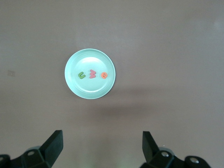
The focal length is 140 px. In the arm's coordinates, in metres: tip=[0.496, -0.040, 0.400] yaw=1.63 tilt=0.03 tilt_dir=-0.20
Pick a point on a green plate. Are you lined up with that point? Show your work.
Green plate: pixel (87, 93)
Where the gripper would land: (109, 85)
Gap right in the image ≈ -0.090 m
Gap up in the image ≈ -0.030 m
Image right, in the arm's axes = (cos(yaw), sin(yaw)) = (cos(1.63), sin(1.63)) = (-0.059, 0.998)
Image up, in the arm's axes = (-sin(yaw), cos(yaw)) = (-0.998, -0.059)
Move = gap right × image right + gap up × image up = -0.090 × (-0.059, 0.998) + (-0.030) × (-0.998, -0.059) = (0.035, -0.088) m
Goal = tip + move = (0.496, -0.040) + (0.035, -0.088) = (0.531, -0.128) m
Distance to move = √(0.035² + (-0.088)²) = 0.095 m
Lined up (within 0.02 m)? 0.095 ≥ 0.02, so no
